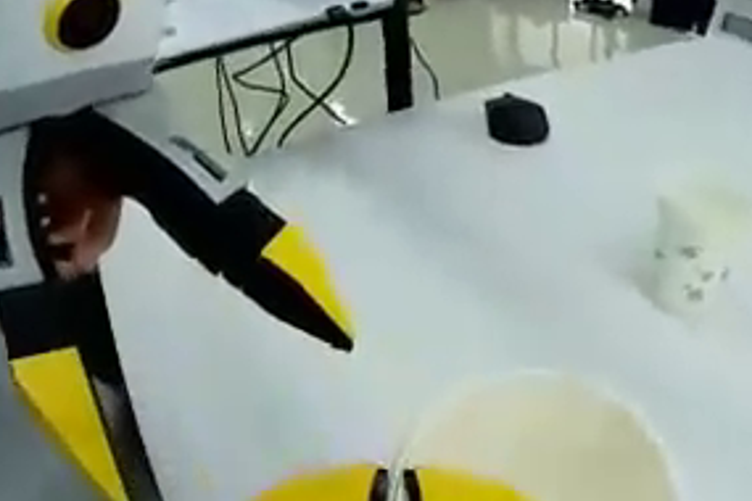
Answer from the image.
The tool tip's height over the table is 5.7 inches.
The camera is 10.3 inches above the table.
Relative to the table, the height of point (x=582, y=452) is 5.8 inches.
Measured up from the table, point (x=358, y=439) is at 0.0 inches.
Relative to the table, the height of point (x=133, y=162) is 6.8 inches.
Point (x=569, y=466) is 5.7 inches above the table.
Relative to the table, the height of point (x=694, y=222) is 3.0 inches.
